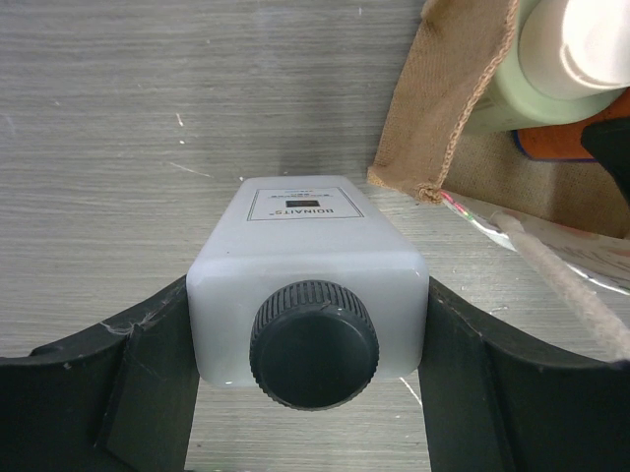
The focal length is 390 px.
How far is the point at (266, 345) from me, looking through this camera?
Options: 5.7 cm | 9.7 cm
9.7 cm
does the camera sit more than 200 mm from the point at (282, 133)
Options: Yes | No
Yes
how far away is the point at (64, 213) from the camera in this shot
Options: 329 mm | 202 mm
329 mm
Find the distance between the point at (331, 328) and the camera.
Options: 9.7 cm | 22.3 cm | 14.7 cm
9.7 cm
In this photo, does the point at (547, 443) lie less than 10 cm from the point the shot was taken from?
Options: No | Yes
Yes
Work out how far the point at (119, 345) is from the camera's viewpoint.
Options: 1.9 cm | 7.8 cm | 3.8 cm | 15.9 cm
7.8 cm
